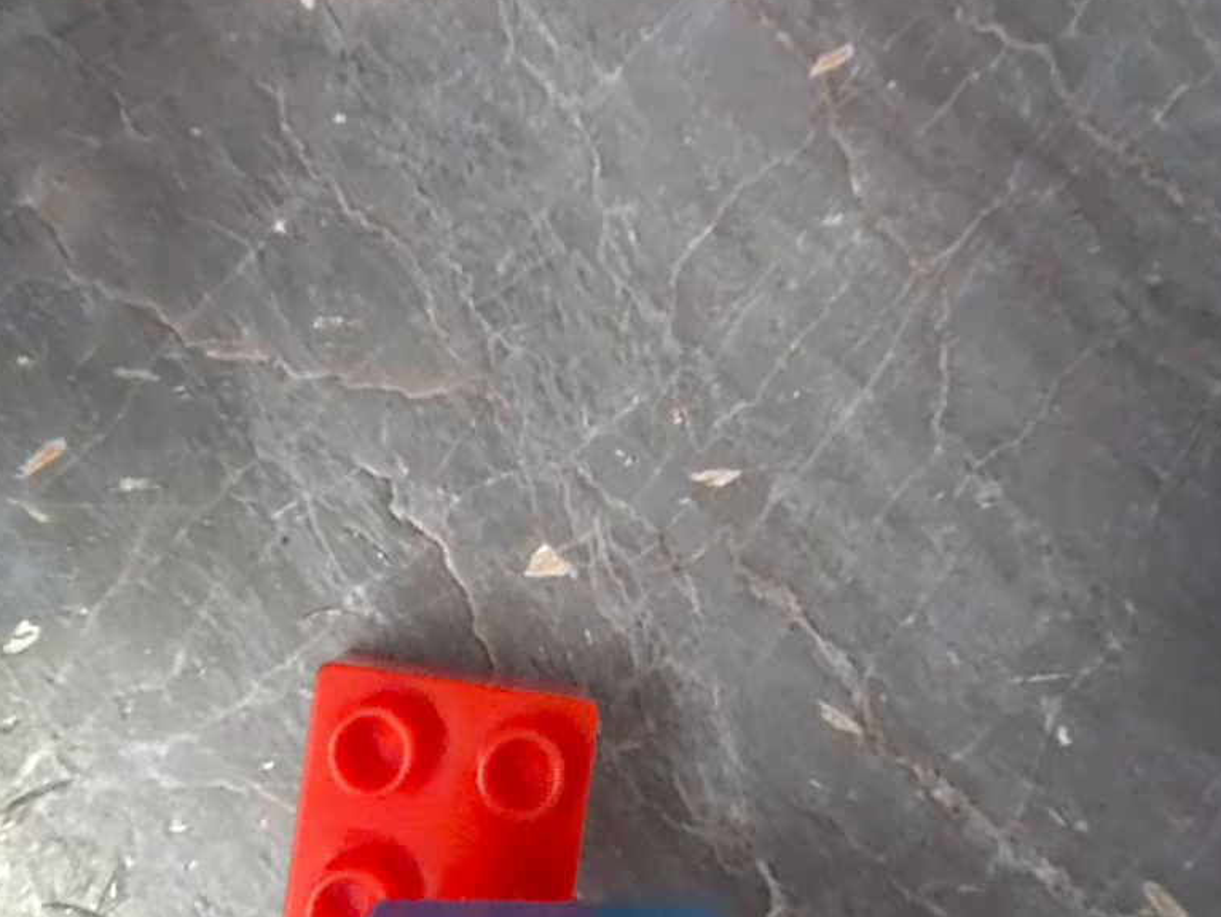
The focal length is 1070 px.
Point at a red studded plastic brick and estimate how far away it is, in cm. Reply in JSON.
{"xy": [450, 772], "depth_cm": 11.9}
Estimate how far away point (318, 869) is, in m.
0.119
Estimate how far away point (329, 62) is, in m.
0.141
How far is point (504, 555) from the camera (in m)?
0.139
